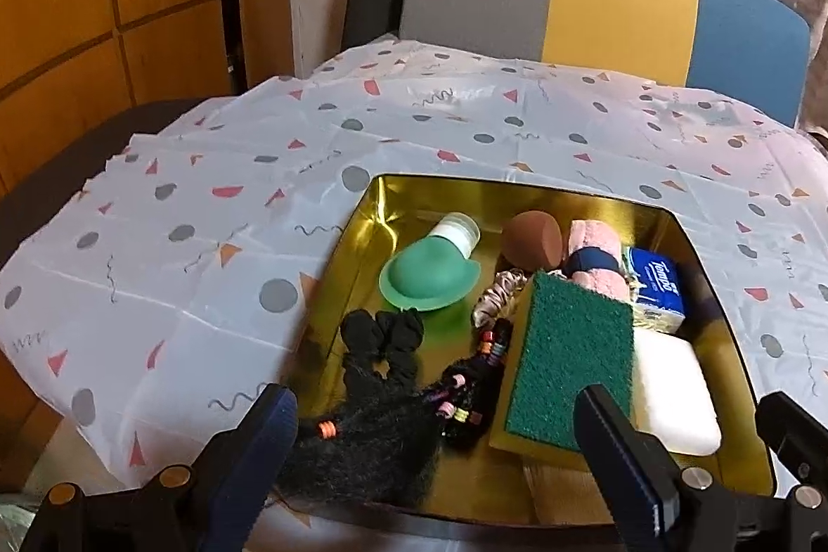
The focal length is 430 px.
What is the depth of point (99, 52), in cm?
61.1
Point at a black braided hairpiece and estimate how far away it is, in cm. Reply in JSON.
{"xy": [374, 446], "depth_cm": 18.8}
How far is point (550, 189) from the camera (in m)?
0.36
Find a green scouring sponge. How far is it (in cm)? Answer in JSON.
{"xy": [568, 351], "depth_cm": 21.9}
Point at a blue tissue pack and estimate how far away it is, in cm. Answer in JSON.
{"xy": [656, 280], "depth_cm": 31.3}
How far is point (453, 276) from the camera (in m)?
0.30
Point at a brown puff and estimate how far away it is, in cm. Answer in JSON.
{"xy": [533, 238], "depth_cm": 30.6}
